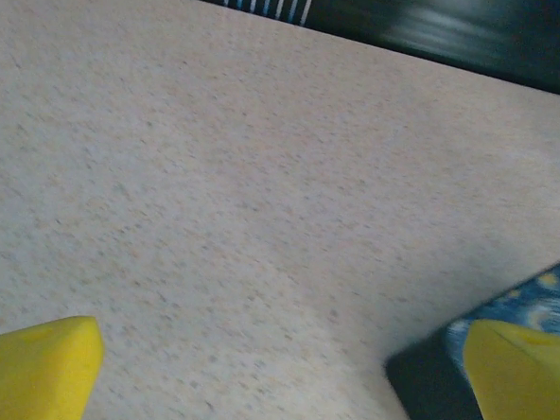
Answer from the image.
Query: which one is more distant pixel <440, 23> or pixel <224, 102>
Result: Pixel <440, 23>
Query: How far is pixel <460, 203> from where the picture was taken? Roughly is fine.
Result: 385 mm
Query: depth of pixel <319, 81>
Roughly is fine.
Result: 446 mm
